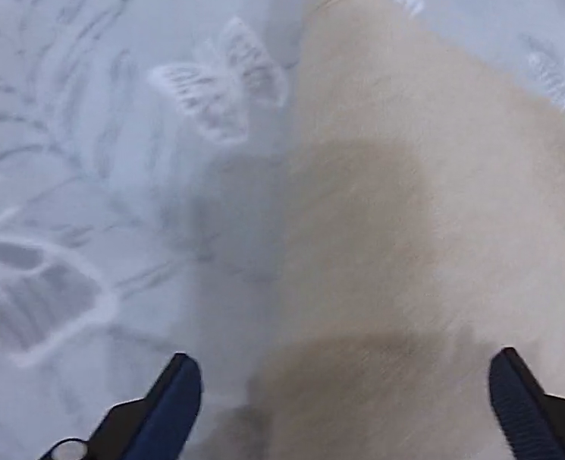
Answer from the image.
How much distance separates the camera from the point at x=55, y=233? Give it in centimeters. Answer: 17.8
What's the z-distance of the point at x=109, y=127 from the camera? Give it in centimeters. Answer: 20.2
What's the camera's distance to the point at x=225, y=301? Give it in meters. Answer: 0.199
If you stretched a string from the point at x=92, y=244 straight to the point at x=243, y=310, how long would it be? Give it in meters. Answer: 0.070
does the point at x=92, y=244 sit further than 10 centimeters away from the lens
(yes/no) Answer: yes
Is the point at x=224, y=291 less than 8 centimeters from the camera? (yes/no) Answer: no
